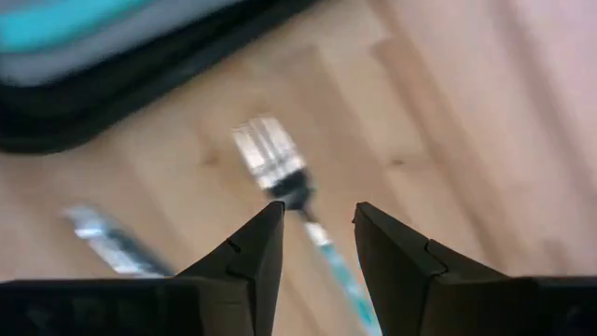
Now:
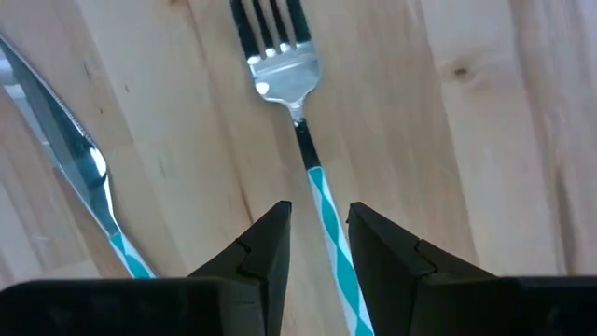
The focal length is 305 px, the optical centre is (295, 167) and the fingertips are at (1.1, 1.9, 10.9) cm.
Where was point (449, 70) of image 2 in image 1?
[388, 162]
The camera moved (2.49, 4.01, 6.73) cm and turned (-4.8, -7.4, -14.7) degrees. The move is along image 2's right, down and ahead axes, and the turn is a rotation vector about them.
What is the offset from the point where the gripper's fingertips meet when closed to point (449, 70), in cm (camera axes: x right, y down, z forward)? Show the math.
Match in image 1: (388, 162)
Lens distortion: small
With the camera's turn undone = (388, 162) rotated by (4.8, 7.4, 14.7) degrees = (434, 166)
Parallax in y = 166 - 70 = 96 px
Pixels from centre = 166 - 167 = -1 px
Depth = (focal length × move down - pixels from centre × move ahead) / parallax = (305 × 4.01 - (-1) × 6.73) / 96 = (1223.05 - (-6.73)) / 96 = 1229.78 / 96 = 12.8 cm
Right of the camera = (x - centre x) × depth / focal length = (449 - 295) × 12.8 / 305 = 6.5 cm
Down from the camera = (y - centre y) × depth / focal length = (70 - 167) × 12.8 / 305 = -4.1 cm
Offset = (right, down, depth) - fingertips = (6.5, -4.1, 12.8) - (1.1, 1.9, 10.9) = (5.4, -6.0, 1.9) cm
Between the fingers? no
